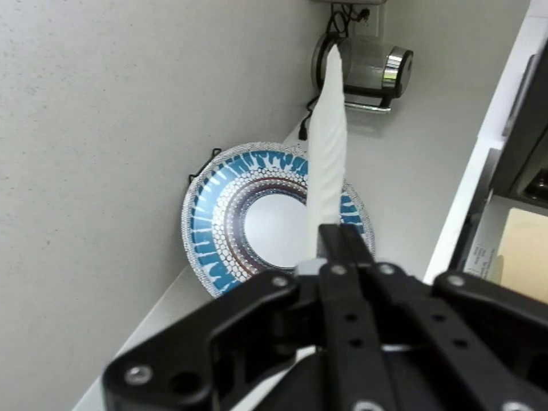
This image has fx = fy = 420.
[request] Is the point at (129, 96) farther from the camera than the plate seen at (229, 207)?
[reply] no
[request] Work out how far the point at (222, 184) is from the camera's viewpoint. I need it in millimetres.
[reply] 887 mm
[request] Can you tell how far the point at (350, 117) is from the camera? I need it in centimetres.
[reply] 125.0 cm
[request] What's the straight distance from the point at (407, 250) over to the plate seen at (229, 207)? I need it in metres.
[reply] 0.407 m
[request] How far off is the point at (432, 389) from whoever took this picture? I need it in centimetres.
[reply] 8.6 cm
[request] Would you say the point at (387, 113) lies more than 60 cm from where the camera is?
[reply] yes
